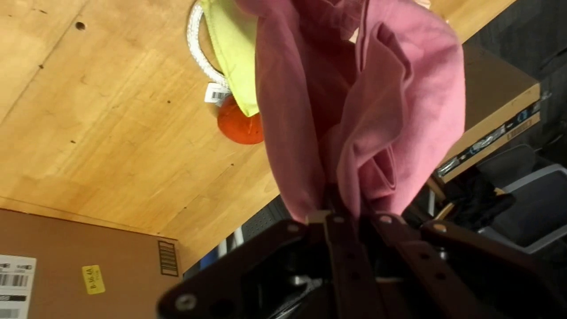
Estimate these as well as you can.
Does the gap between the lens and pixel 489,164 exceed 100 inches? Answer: No.
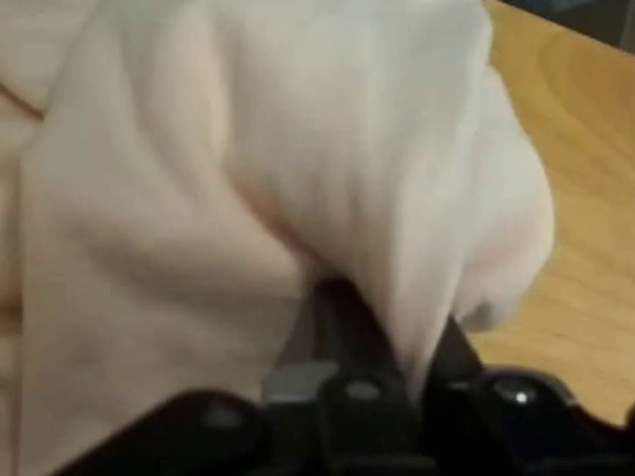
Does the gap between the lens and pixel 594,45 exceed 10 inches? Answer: Yes.
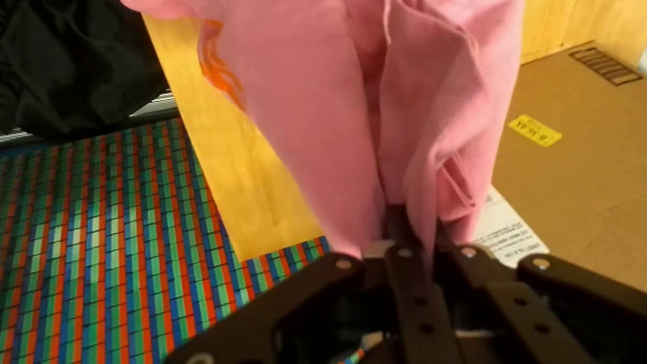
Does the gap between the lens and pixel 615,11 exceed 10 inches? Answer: Yes.
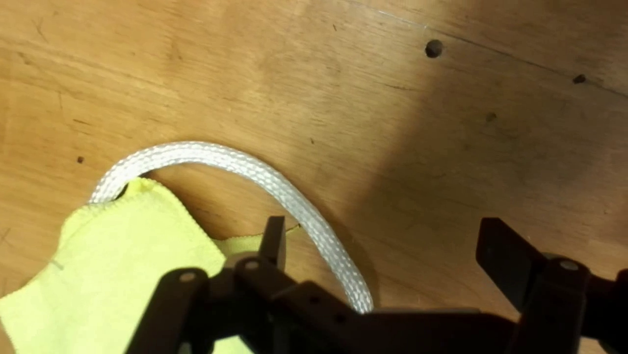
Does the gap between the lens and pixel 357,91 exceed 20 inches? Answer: No.
